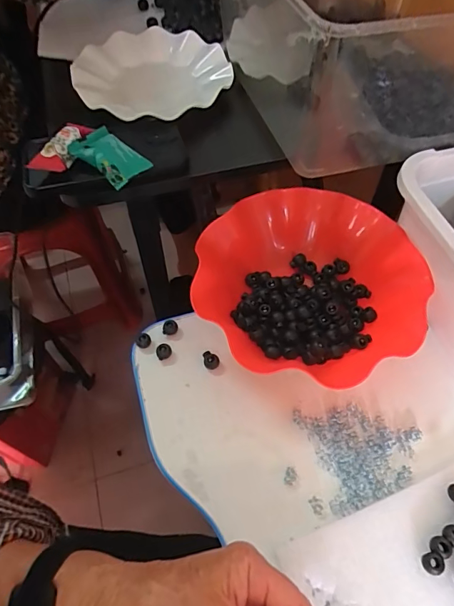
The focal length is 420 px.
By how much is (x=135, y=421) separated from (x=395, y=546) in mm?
803

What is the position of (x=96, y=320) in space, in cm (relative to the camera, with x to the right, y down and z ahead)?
(-35.4, 4.8, 112.9)

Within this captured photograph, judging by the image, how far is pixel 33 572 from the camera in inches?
11.14

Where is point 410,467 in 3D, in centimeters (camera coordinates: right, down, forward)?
(16.3, 14.6, 37.0)

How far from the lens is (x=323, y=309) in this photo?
0.427 meters

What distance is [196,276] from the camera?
398mm

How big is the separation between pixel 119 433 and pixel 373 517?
0.799 m

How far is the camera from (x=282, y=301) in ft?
1.420

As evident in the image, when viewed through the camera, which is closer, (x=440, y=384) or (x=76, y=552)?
(x=76, y=552)

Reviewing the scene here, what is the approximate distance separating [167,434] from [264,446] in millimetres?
92

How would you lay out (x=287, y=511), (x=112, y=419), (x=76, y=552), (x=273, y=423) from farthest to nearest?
(x=112, y=419) → (x=273, y=423) → (x=287, y=511) → (x=76, y=552)

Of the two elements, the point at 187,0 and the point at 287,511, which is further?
the point at 187,0

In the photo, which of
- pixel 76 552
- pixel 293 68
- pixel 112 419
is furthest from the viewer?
pixel 112 419

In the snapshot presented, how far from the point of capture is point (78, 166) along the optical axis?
42.1cm

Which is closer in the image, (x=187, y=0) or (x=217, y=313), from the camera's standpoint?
(x=217, y=313)

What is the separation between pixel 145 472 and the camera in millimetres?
997

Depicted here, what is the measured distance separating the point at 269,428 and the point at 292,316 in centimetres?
11.3

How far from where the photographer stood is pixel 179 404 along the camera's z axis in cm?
40.8

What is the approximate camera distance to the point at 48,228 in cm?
86.6

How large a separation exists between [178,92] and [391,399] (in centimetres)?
43.8

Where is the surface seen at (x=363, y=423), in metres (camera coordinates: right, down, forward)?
(0.128, 0.113, 0.388)

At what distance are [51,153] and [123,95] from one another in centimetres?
19.0

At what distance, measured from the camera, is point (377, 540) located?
333 mm
